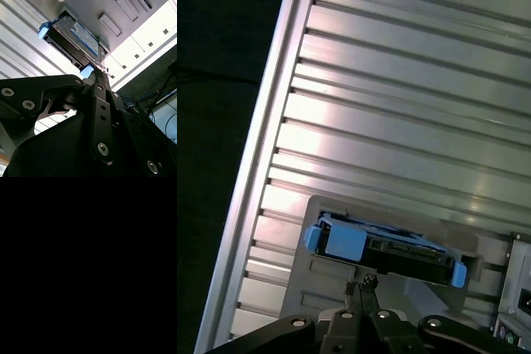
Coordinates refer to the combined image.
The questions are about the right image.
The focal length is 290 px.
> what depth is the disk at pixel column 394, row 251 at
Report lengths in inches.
about 8.4 in
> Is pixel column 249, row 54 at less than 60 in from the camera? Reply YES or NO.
YES
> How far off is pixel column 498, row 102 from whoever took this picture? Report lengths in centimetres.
about 38.3 cm
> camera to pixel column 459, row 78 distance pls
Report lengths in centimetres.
about 38.2 cm
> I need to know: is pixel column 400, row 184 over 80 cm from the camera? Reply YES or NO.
NO
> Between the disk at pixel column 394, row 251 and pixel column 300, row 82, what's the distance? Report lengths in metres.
about 0.256 m
